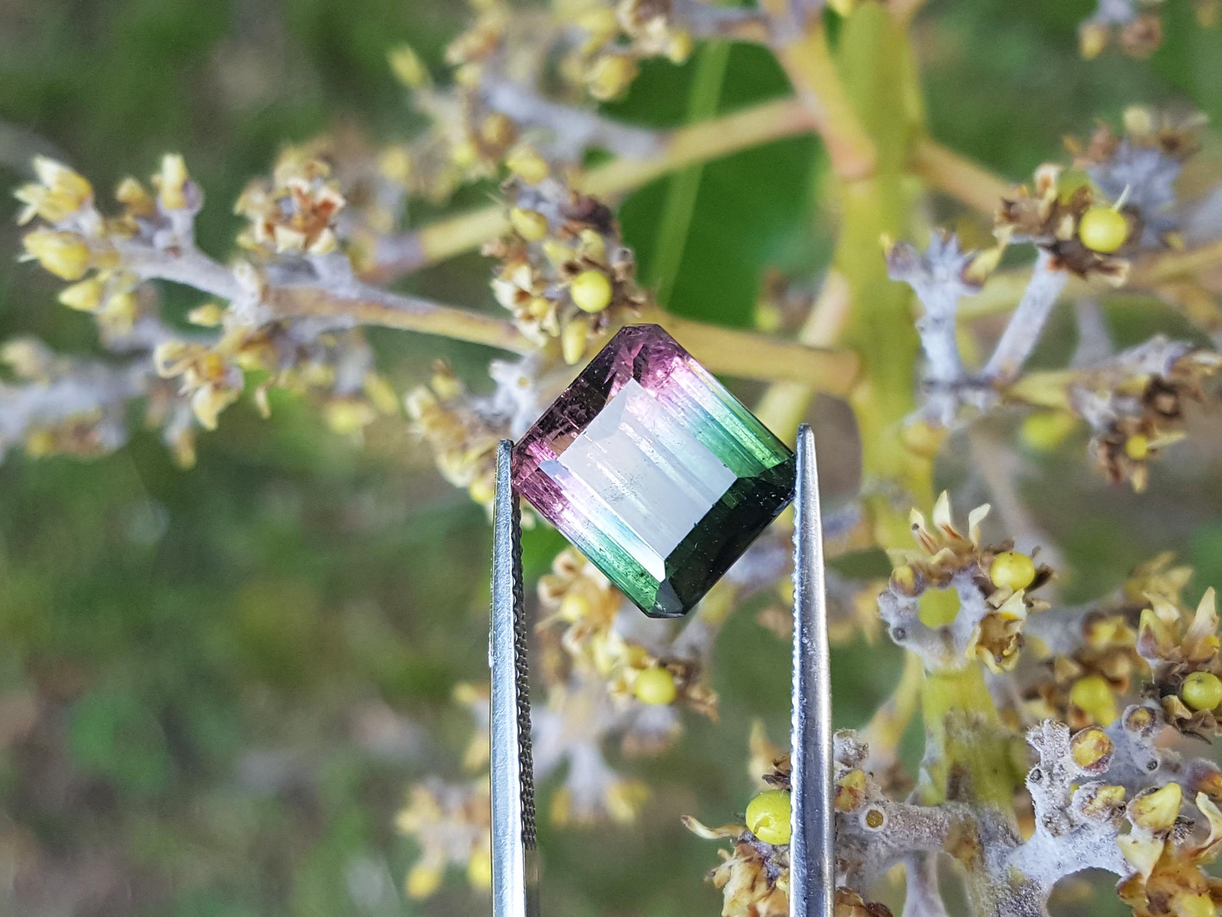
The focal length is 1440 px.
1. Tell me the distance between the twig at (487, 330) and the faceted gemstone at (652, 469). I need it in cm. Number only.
1.2
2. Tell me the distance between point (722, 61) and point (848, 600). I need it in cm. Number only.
4.7
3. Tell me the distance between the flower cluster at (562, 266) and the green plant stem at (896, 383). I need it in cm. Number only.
2.2
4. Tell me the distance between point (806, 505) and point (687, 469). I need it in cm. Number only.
0.6
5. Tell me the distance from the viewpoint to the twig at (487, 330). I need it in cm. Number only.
7.3
